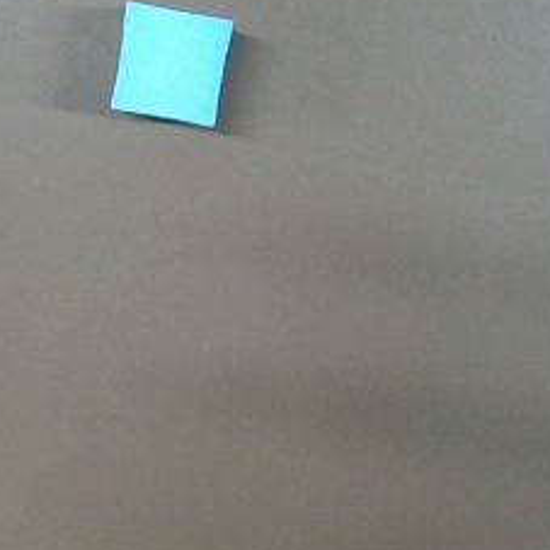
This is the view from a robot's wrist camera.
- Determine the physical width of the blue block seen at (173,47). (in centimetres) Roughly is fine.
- 6 centimeters
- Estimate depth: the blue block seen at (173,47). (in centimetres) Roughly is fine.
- 52 centimeters
